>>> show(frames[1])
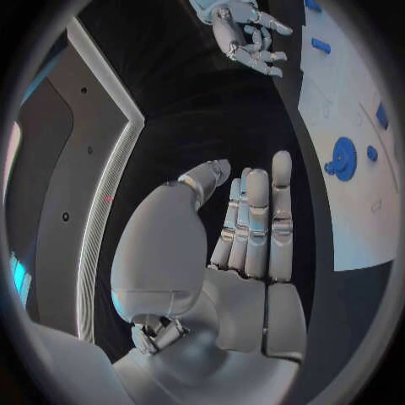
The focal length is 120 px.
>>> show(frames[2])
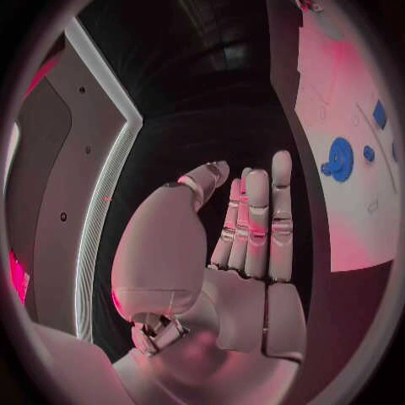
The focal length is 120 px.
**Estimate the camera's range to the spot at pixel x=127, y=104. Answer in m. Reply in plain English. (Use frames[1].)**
The distance between the lens and the spot at pixel x=127, y=104 is 1.33 m.

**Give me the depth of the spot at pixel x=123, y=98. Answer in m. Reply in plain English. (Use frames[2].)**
The camera is separated from the spot at pixel x=123, y=98 by 1.26 m.

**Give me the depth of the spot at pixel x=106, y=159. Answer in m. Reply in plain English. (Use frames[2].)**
The estimated depth of the spot at pixel x=106, y=159 from the camera is 1.07 m.

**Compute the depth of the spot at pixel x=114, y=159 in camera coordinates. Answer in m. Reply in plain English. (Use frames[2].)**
The photo places the spot at pixel x=114, y=159 at a depth of 1.15 m.

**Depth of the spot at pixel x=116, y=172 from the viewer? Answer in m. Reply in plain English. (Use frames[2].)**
The spot at pixel x=116, y=172 appears at a camera distance of 1.16 m.

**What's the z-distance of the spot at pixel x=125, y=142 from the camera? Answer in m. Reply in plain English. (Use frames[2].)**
The photo places the spot at pixel x=125, y=142 at a depth of 1.28 m.

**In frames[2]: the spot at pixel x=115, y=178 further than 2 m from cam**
No.

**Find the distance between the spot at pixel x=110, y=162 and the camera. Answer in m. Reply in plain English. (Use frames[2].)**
The distance from the camera to the spot at pixel x=110, y=162 is 1.11 m.

